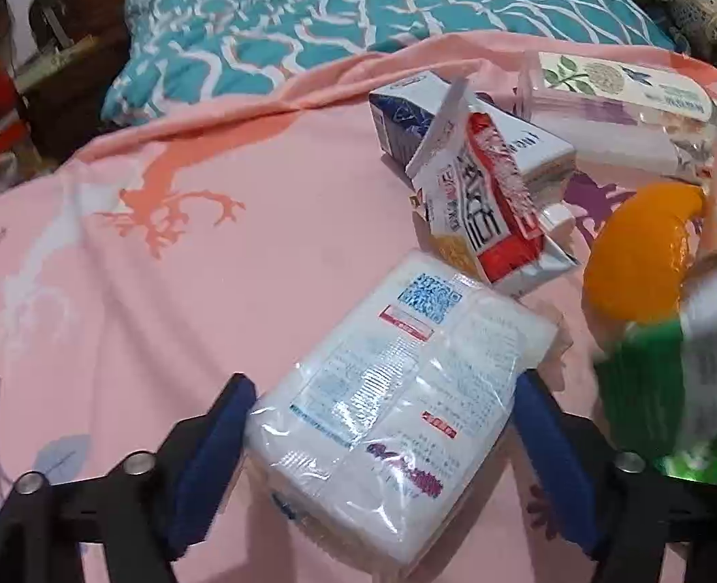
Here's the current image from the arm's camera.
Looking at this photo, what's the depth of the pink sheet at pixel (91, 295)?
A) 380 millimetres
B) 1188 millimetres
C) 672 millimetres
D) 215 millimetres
D)
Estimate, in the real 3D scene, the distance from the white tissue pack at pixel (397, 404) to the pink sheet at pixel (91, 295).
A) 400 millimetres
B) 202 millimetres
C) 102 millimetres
B)
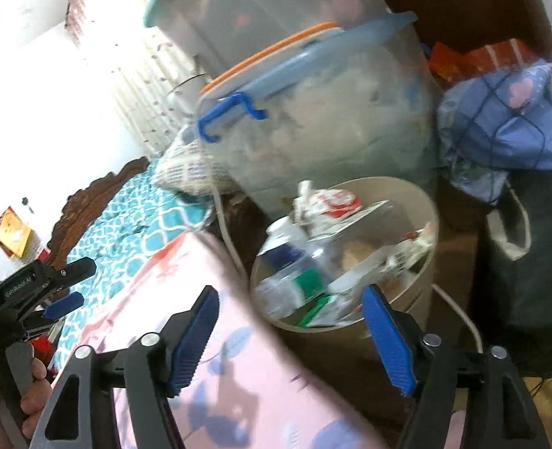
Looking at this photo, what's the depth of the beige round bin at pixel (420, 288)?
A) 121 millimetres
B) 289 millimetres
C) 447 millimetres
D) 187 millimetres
D)
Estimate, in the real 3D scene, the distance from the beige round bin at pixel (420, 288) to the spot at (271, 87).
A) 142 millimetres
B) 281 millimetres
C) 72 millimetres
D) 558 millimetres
B)
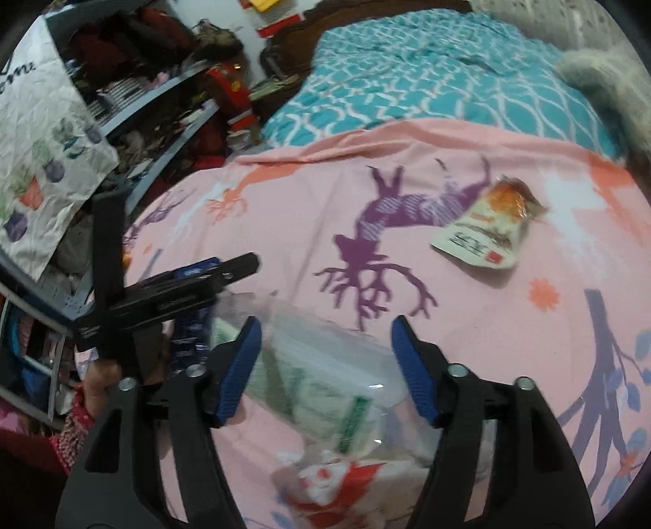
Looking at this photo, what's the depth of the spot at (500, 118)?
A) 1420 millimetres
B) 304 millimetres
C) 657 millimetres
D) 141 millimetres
B)
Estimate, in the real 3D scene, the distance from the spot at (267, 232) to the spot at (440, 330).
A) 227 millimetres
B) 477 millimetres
A)
